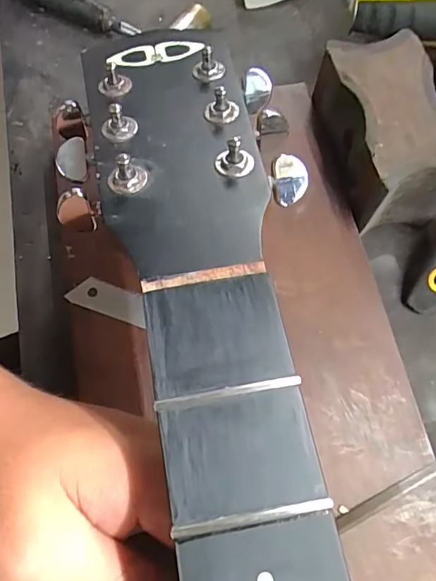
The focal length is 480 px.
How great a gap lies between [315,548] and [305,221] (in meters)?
0.190

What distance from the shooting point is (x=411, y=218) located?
0.309 meters

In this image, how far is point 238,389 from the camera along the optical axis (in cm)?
14.4

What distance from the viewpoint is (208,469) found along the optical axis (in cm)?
13.8

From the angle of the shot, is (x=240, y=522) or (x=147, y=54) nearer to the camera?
(x=240, y=522)

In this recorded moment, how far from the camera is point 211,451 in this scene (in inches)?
5.48

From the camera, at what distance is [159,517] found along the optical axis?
0.514 feet

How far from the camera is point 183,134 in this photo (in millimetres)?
203

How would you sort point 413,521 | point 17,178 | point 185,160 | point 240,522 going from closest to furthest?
point 240,522 < point 185,160 < point 413,521 < point 17,178

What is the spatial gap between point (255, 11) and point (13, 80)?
0.634 ft

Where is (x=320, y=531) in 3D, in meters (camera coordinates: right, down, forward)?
(0.028, 0.066, 0.133)

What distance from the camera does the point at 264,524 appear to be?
5.22 inches

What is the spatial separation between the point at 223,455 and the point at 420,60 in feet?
0.844

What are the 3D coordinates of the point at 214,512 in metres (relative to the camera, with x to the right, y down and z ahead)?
(-0.001, 0.061, 0.133)

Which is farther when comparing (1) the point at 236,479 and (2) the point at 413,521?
(2) the point at 413,521

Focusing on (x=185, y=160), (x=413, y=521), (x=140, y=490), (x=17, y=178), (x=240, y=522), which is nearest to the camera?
(x=240, y=522)

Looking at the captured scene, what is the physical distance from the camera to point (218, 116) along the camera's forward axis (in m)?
0.206

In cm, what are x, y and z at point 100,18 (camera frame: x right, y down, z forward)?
(-8.7, -20.2, 34.9)

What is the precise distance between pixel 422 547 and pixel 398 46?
269mm

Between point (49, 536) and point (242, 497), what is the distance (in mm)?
65

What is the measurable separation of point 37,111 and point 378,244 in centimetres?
25.3

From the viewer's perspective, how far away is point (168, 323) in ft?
0.489

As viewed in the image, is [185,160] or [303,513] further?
[185,160]
